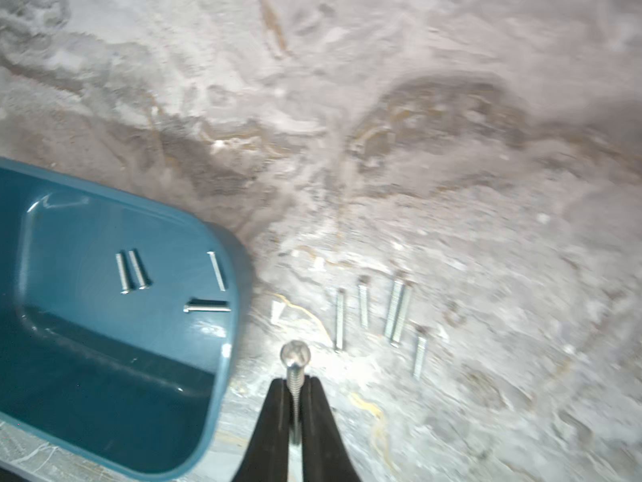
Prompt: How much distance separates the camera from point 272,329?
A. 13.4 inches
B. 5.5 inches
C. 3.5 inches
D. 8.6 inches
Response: D.

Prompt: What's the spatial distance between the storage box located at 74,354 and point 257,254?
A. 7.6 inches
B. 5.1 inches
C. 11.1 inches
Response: A.

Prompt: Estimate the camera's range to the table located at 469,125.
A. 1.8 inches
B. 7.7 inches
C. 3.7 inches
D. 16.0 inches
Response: B.

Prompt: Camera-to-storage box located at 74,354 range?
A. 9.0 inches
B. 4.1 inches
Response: A.

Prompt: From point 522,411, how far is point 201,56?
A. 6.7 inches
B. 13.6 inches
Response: B.

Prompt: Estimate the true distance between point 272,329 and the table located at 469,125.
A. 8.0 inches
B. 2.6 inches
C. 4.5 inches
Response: A.

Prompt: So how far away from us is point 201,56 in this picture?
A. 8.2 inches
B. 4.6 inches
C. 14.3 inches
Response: A.

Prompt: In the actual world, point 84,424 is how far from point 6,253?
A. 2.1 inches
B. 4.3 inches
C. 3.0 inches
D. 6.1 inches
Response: D.

